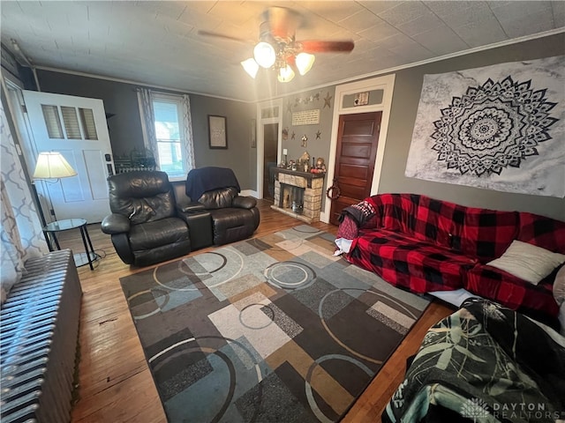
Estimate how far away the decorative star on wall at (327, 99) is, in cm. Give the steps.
Edge pixels: (327, 91), (327, 108)
Physical size ≈ 27.9 cm
Size in pixels = 108 − 91 = 17 px
Focal length ≈ 220 px
Distance from the camera = focal length × physical size / size in pixels = 220 × 27.9 / 17 = 361.1 cm
